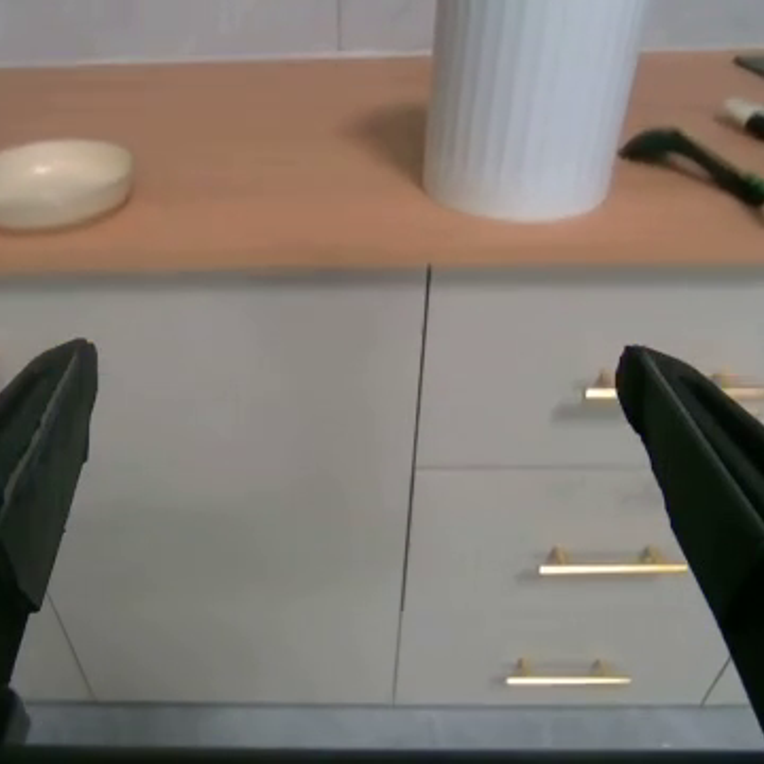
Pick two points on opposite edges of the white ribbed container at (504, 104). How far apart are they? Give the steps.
Physical size ≈ 12.7 cm
Endpoints: (432, 98), (624, 114)
Size in the image = √((624 − 432)² + (114 − 98)²) = 193 px
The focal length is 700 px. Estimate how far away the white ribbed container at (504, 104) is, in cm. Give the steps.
Distance from the camera = focal length × physical size / size in the image = 700 × 12.7 / 193 = 46.1 cm
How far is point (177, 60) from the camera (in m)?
0.921
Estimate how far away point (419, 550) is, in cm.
67.7
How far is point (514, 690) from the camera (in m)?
0.844
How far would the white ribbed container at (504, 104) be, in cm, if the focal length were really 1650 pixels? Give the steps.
Distance from the camera = focal length × physical size / size in the image = 1650 × 12.7 / 193 = 108.6 cm
